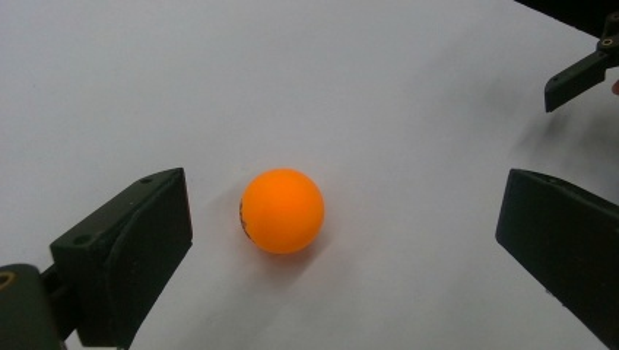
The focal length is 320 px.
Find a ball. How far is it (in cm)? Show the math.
Location: (282, 212)
Endpoints: (282, 168), (282, 254)
Size in the image = 254 − 168 = 86 px
True size ≈ 4.0 cm
Distance = focal length × true size / size in the image = 320 × 4.0 / 86 = 14.9 cm
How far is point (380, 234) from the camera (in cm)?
17.7
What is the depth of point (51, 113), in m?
0.19
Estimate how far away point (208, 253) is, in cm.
15.6
